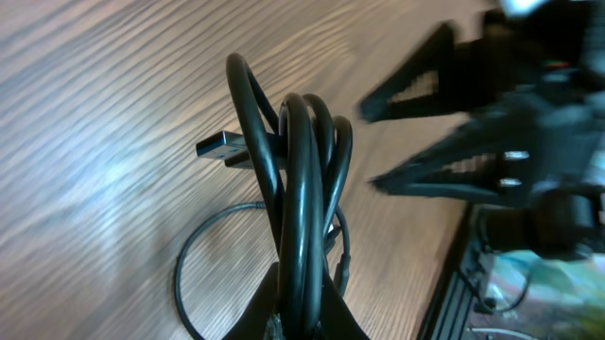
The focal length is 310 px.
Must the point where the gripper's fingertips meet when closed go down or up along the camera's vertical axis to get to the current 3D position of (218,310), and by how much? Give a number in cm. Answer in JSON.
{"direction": "down", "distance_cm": 8.0}

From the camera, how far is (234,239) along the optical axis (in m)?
0.268

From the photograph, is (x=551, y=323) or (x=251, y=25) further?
(x=551, y=323)

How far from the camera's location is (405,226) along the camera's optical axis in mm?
402

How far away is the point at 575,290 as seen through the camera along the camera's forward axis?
1.157 meters

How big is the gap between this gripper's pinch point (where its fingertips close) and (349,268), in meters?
0.255

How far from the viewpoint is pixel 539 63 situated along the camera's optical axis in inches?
5.75

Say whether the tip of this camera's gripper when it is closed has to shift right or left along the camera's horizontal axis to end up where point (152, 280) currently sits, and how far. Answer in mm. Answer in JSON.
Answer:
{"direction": "left", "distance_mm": 110}

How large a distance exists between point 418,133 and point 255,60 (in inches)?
10.65

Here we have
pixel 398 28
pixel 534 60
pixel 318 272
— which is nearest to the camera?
pixel 318 272

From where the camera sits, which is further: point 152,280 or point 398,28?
point 398,28

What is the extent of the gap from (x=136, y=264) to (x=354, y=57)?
0.351 m

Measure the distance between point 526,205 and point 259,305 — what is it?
159mm

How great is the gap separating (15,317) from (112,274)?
5.1 cm

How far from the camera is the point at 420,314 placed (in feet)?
1.264

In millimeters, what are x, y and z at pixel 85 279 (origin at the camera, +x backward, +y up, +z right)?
(-204, -73, -146)

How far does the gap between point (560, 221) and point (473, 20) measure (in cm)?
51.6

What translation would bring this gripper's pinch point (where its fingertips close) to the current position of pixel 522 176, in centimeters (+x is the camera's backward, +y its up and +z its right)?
(-5.7, 3.1, 11.0)

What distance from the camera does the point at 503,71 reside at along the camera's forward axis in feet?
0.513

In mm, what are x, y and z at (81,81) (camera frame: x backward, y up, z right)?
(-225, 66, -164)

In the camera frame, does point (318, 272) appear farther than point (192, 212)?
No

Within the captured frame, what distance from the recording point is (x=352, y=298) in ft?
1.078

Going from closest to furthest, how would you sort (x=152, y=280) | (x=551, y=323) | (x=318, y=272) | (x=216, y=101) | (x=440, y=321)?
(x=318, y=272)
(x=152, y=280)
(x=216, y=101)
(x=440, y=321)
(x=551, y=323)

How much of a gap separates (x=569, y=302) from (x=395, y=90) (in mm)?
1505

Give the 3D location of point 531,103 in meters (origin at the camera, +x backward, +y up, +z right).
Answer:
(-0.132, 0.029, 0.099)

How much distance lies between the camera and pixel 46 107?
0.690ft

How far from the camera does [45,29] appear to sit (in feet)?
0.718
